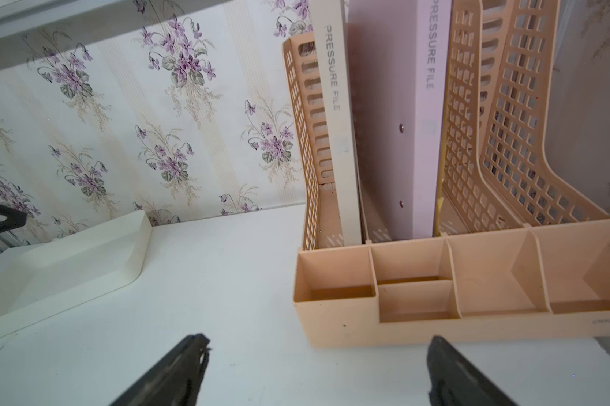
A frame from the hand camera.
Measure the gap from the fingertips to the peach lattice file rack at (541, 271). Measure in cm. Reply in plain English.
The peach lattice file rack at (541, 271) sits 26.6 centimeters from the gripper's fingertips.
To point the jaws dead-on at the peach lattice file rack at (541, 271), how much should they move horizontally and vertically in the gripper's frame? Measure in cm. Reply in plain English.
The in-plane displacement from the gripper axis to the peach lattice file rack at (541, 271) amounts to 22.3 centimeters to the right and 6.9 centimeters down.
